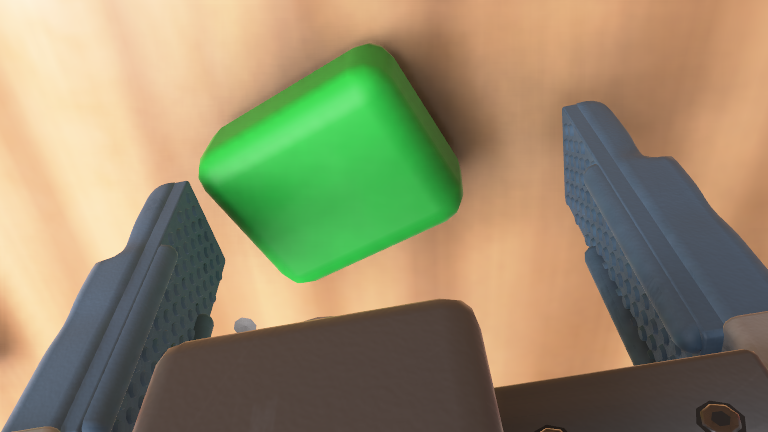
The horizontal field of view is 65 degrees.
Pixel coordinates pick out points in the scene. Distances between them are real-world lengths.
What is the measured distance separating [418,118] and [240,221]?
0.182 feet

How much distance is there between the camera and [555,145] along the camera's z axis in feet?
0.574

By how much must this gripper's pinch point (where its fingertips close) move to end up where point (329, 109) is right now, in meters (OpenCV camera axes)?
(-0.012, -0.018, -0.016)

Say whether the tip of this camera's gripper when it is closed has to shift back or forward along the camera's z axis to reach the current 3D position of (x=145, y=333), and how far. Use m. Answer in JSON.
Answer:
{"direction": "back", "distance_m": 0.044}

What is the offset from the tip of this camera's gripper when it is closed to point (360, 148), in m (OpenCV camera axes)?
(-0.005, -0.009, -0.012)

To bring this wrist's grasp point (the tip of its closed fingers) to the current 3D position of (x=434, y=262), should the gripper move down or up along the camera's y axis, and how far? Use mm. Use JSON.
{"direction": "down", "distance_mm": 23}

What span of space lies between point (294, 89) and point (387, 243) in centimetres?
4.8

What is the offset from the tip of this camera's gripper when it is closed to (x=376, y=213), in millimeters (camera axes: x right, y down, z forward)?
(-1, 6, -1)

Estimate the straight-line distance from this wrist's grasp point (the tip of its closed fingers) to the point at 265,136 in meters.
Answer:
0.033

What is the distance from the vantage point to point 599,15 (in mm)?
153

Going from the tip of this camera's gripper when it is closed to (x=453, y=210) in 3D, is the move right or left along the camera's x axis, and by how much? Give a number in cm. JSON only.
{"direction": "right", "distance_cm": 1.9}

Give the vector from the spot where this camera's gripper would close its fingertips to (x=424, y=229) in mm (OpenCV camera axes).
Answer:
(12, 11, 5)

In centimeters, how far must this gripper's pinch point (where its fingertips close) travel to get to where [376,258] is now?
5.0

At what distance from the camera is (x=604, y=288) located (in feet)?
0.417

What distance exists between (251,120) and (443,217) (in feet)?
0.184

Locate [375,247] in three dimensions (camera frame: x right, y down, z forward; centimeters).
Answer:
(-0.2, 0.9, 16.5)

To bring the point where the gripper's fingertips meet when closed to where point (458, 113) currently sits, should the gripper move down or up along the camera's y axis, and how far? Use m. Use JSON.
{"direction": "up", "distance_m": 0.022}

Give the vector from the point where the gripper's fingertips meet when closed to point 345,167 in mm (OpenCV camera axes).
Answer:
(-9, -5, -8)

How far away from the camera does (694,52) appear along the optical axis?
0.157 meters

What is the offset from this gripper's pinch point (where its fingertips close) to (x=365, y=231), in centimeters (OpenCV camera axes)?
(-0.4, 1.1, 0.3)
